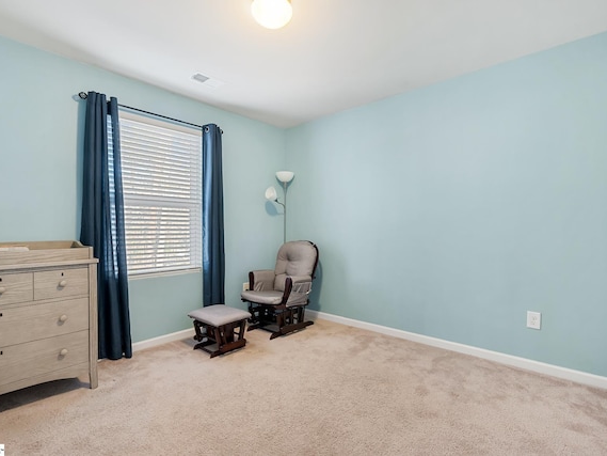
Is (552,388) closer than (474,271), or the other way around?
(552,388)

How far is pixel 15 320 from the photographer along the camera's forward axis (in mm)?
1914

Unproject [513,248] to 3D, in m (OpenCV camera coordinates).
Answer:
(1.67, 0.16, 2.53)

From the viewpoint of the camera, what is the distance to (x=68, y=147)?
2.56 metres

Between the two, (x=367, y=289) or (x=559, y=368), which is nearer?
(x=559, y=368)

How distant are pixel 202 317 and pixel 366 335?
1.61m

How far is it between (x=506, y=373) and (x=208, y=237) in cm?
285

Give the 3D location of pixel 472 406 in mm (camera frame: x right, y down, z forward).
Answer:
(1030, 1087, 1958)

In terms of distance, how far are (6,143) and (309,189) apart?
277cm

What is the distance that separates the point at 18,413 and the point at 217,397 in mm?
1104

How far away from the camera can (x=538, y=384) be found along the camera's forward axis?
2.22 m

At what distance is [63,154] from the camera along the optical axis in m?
2.53

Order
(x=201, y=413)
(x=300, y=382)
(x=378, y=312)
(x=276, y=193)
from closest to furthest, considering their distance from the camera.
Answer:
(x=201, y=413)
(x=300, y=382)
(x=378, y=312)
(x=276, y=193)

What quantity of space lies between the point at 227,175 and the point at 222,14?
1.82 metres

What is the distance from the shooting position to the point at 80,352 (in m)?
2.14

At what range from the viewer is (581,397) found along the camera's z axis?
205 cm

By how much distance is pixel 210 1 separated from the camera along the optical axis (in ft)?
6.28

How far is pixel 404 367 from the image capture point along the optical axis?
2505 millimetres

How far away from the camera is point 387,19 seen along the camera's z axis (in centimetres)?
205

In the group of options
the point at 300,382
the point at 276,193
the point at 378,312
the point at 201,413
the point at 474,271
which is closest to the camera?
the point at 201,413

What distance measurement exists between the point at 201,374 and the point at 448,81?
320cm

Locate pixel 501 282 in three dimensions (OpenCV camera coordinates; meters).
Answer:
(1.61, 0.44, 2.59)
